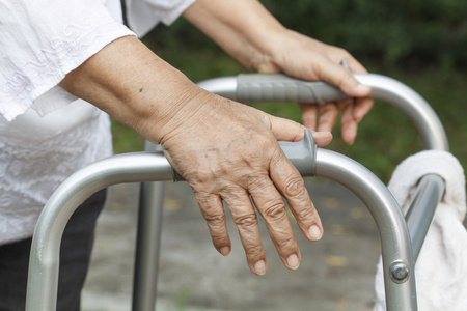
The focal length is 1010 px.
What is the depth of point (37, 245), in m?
0.835
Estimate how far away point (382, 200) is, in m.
0.840
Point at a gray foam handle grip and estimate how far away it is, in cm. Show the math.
Location: (294, 156)
Opposite edges: (173, 175), (316, 151)
Size in the image = sqrt((316 - 173)**2 + (175 - 151)**2) = 145 px
Physical size ~ 12.3 cm
Depth = focal length * physical size / size in the image = 1010 * 12.3 / 145 = 85.7 cm
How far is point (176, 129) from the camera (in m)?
0.868
